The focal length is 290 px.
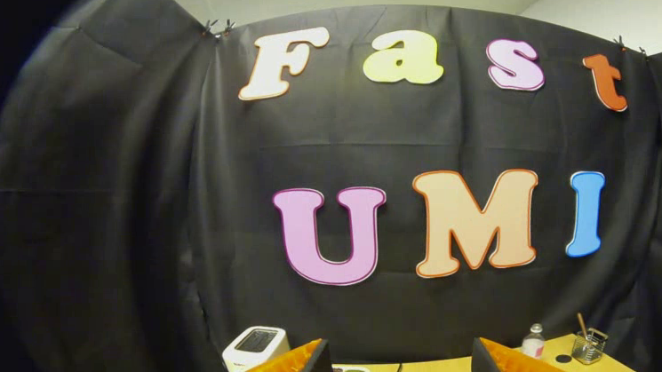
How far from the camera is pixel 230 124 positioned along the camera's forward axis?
2.657 ft

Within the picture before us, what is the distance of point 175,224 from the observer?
75.4cm

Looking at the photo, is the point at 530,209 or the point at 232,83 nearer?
the point at 530,209

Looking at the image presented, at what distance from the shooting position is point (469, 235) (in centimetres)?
61.2

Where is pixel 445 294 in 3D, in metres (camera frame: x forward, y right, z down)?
(0.618, 0.278, 0.308)

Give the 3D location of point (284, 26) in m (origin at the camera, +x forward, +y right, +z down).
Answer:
(0.818, -0.194, -0.612)

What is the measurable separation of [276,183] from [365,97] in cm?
34.4

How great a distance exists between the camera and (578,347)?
41.7 cm

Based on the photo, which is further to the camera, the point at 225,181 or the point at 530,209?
the point at 225,181

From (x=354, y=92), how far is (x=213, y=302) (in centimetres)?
78.2

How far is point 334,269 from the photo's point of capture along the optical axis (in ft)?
2.219

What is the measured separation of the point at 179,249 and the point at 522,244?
96.6 centimetres

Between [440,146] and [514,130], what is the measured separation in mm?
223

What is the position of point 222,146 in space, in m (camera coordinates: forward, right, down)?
(0.804, -0.329, -0.139)

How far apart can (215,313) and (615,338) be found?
127.8 centimetres

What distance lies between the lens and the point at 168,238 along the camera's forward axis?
72.2 centimetres

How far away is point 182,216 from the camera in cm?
78.1

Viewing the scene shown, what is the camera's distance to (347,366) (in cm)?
61.9

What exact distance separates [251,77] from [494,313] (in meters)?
1.049

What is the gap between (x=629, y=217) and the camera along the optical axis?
0.501m
